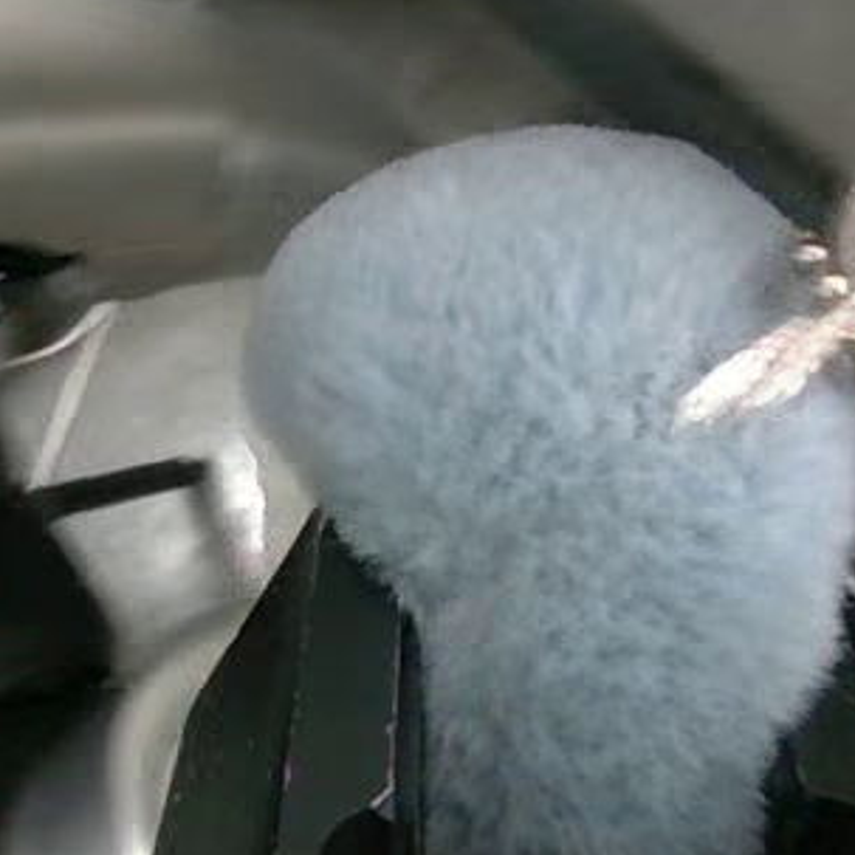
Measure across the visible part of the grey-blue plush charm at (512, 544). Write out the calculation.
Actual size ≈ 4.0 cm
Opposite edges: (265, 430), (821, 688)
Apparent size = √((821 - 265)² + (688 - 430)²) = 613 px
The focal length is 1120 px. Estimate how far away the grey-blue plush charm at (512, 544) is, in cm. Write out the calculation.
Depth = focal length × actual size / apparent size = 1120 × 4.0 / 613 = 7.3 cm
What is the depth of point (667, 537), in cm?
6.7
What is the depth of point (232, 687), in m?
0.071
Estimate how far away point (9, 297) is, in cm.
37.2
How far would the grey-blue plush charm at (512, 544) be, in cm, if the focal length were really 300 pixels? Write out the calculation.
Depth = focal length × actual size / apparent size = 300 × 4.0 / 613 = 2.0 cm
